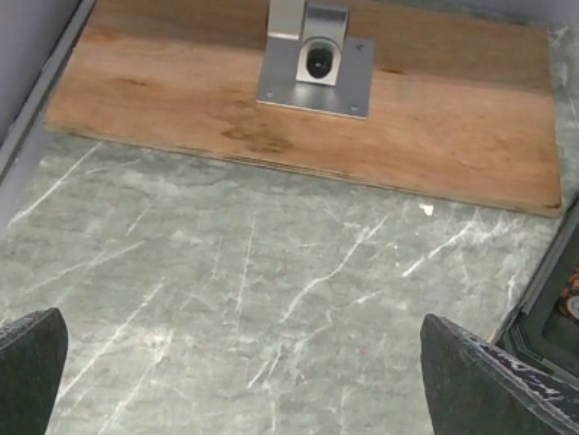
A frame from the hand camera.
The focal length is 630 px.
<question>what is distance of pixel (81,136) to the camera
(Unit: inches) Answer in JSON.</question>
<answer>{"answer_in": 20.9}</answer>
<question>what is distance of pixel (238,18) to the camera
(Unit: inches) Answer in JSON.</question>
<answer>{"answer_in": 24.0}</answer>
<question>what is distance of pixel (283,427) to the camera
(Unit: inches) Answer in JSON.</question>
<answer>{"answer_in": 16.3}</answer>
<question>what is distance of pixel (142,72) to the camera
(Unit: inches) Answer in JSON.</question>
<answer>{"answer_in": 22.0}</answer>
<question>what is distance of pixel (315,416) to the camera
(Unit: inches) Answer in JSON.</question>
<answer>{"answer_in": 16.5}</answer>
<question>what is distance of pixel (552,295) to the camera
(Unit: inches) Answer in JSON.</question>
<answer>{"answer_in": 16.9}</answer>
